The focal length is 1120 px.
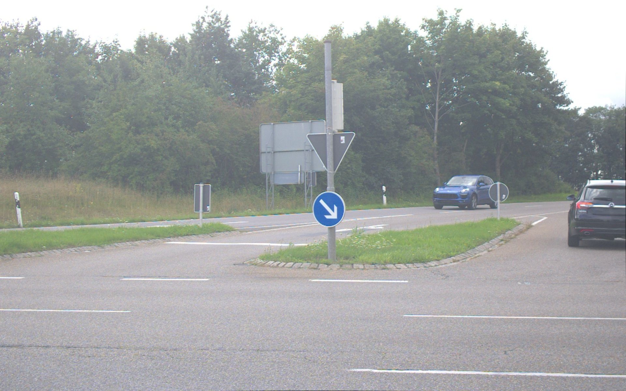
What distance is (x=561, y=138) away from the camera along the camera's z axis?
78130 mm

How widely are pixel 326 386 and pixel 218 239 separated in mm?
19582

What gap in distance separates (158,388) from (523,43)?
67.7m

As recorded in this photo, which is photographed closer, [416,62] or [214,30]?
[214,30]

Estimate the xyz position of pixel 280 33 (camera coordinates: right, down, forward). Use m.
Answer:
(-2.02, -10.34, 73.37)

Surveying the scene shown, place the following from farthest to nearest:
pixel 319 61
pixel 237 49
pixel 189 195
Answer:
pixel 237 49 > pixel 319 61 > pixel 189 195

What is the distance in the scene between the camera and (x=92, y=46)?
66.6 metres

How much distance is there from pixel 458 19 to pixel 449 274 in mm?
54658

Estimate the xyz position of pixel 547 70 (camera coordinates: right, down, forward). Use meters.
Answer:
(15.75, -7.99, 74.41)

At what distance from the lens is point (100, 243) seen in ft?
79.7

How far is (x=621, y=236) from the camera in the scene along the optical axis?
942 inches

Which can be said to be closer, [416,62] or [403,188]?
[403,188]

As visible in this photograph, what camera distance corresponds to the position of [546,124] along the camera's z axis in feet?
255

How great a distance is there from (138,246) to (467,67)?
49.0 m

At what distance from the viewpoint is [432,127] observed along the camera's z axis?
70.2 meters

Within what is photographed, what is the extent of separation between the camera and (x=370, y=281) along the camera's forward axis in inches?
643

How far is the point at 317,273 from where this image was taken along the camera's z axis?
57.4ft

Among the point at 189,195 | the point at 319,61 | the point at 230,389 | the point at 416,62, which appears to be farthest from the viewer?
the point at 416,62

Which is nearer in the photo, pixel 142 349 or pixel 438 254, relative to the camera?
pixel 142 349

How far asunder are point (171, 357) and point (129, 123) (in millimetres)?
39729

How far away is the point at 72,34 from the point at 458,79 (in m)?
24.3

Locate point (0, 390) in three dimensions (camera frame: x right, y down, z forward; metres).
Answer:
(-2.22, 1.42, 7.99)

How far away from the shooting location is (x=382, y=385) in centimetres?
814
